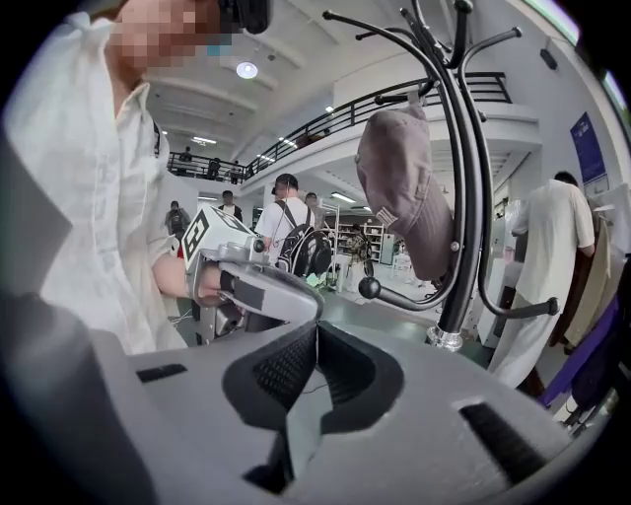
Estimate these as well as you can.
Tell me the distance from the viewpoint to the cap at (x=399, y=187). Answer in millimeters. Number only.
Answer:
158
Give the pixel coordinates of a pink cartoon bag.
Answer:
Not in the image
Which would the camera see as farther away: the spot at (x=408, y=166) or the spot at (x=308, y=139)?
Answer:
spot at (x=308, y=139)
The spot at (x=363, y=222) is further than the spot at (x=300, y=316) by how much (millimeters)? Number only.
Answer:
5227
